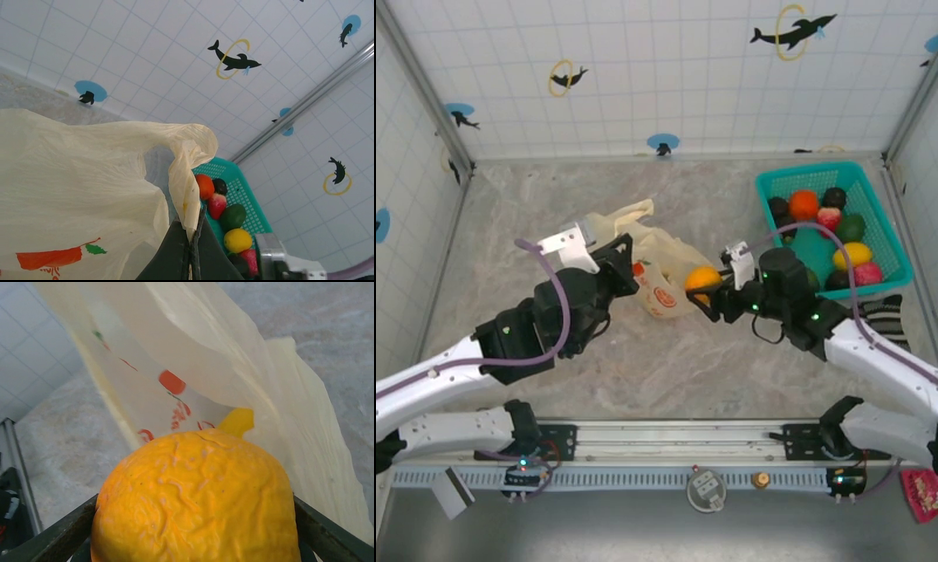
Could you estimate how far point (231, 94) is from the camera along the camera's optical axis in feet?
2.485

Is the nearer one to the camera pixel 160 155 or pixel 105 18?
pixel 105 18

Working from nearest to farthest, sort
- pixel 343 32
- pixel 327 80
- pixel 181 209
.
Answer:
pixel 181 209 → pixel 343 32 → pixel 327 80

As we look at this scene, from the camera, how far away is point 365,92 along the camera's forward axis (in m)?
0.696

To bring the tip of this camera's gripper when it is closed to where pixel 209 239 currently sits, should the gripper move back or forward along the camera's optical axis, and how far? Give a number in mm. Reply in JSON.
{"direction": "back", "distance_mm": 29}

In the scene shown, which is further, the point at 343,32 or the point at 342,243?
the point at 343,32

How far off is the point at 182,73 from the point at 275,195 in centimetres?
53.3

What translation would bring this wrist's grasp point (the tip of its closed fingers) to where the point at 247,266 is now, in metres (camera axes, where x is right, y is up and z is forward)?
(0.147, -0.270, 0.457)

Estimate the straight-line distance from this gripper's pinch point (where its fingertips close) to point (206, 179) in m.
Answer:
0.576

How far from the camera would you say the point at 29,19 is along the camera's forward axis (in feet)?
1.656

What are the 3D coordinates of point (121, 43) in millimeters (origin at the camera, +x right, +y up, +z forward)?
(-164, 247, 579)

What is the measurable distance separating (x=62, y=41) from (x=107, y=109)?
8.75 inches

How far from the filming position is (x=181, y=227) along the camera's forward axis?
74 mm

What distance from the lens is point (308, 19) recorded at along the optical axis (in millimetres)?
626

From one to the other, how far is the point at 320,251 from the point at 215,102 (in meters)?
0.544

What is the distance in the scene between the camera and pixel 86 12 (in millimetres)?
515

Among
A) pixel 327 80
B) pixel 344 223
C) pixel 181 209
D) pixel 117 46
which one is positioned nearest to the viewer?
pixel 181 209

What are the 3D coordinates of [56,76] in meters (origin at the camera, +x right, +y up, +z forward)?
(-0.347, 0.172, 0.606)

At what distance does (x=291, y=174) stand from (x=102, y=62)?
0.700 metres

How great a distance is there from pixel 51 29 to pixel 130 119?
1.056ft

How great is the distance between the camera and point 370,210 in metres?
0.597

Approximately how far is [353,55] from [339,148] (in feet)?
1.013

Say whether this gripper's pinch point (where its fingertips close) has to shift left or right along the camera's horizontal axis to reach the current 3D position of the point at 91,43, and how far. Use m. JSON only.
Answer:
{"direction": "left", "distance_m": 0.237}

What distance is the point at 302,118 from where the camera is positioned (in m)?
0.834

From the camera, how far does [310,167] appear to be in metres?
0.754

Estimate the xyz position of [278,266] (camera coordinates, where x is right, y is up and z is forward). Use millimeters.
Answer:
(84, -115, 208)

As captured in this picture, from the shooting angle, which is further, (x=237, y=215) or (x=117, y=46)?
(x=237, y=215)
